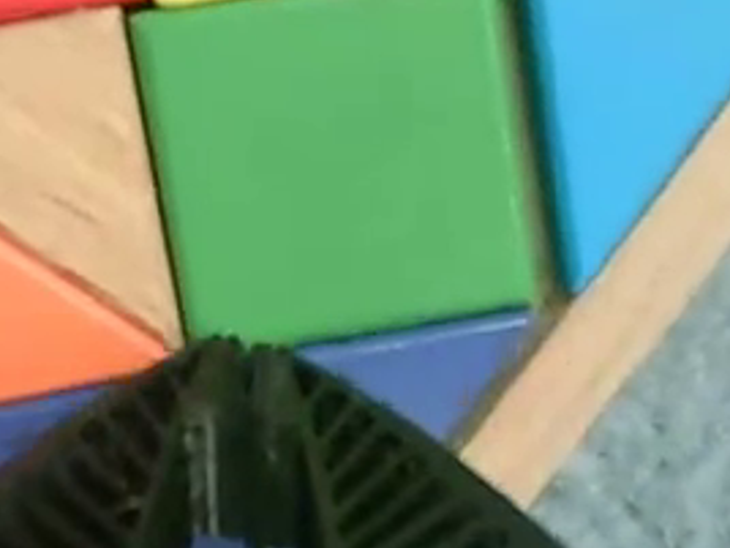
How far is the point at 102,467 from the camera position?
105 mm

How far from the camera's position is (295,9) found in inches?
4.53

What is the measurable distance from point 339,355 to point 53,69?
0.131 ft

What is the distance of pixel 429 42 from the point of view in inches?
4.62

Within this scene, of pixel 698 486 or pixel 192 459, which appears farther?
pixel 698 486

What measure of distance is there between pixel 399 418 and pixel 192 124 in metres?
0.034

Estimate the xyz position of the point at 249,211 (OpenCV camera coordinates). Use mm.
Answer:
(-11, -6, 120)

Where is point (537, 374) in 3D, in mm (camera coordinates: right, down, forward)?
(18, 10, 128)

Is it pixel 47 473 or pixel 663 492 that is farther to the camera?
pixel 663 492

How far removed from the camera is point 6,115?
11.5cm

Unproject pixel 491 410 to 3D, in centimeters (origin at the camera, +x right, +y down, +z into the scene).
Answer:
(1.3, 1.4, 12.9)

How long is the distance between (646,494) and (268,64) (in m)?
0.065

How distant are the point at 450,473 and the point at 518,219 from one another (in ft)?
0.098

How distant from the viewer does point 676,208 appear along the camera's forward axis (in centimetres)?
12.5

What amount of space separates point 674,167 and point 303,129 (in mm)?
37

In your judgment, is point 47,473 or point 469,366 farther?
point 469,366

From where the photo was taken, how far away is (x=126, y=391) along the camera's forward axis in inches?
4.47

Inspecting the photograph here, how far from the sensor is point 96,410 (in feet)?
0.361

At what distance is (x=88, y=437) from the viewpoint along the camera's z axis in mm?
108

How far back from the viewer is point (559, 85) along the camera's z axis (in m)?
0.120

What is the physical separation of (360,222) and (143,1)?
3.0cm
